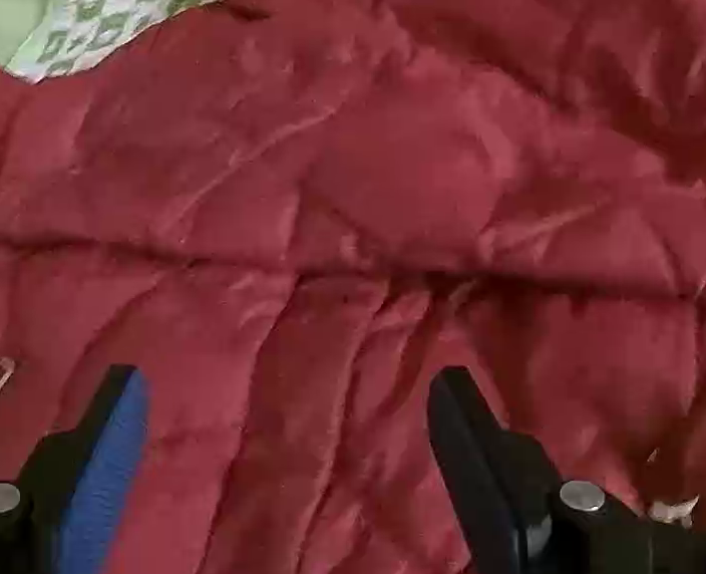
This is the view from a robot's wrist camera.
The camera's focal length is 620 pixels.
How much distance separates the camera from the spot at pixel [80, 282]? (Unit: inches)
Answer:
11.0 inches
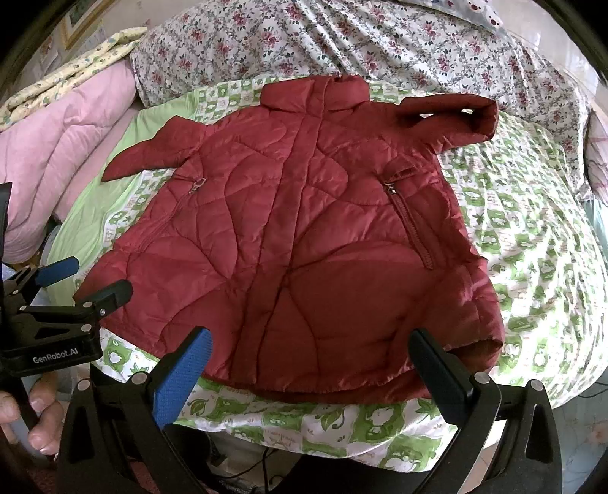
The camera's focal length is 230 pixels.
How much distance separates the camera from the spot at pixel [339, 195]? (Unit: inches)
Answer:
11.9 inches
